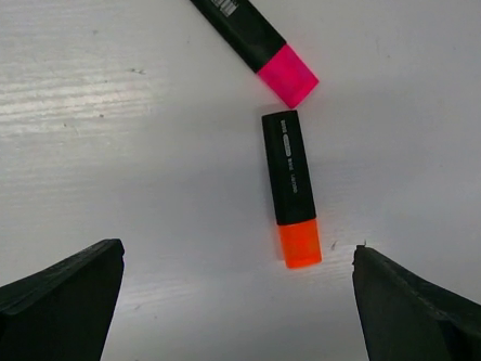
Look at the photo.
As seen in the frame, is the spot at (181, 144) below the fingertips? No.
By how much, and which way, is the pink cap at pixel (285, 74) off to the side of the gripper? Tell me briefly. About 25 mm right, I think.
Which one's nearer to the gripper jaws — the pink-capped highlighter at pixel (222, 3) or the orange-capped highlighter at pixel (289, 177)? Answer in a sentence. My pick is the orange-capped highlighter.
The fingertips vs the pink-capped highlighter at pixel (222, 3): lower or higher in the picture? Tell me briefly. The fingertips are lower in the picture.
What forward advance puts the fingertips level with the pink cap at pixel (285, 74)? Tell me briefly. Close to 146 mm.
